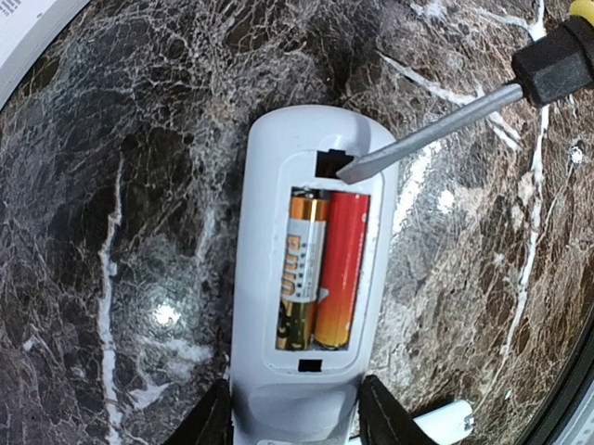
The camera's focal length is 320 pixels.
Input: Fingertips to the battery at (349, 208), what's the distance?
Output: Roughly 6.1 centimetres.
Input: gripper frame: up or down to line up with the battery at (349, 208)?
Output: Up.
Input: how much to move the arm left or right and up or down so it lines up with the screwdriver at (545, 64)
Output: 4.4 centimetres to the right, 9.7 centimetres up.
